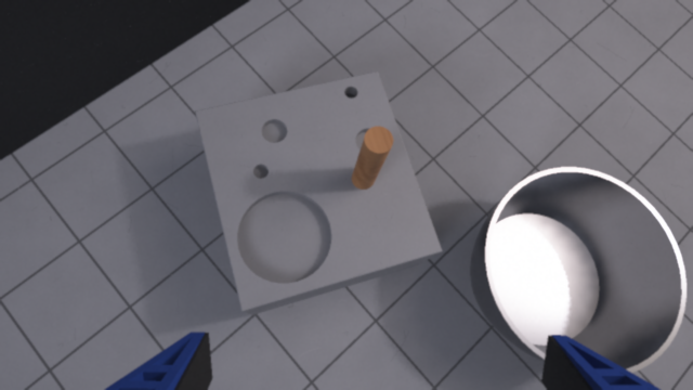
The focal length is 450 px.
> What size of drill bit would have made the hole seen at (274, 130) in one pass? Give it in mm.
15
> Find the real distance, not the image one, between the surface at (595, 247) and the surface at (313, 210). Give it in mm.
199
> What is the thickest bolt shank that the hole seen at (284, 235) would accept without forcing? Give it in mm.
51
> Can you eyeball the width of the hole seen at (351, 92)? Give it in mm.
8
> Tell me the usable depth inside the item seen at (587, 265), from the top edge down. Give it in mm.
56
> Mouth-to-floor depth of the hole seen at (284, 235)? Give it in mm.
6
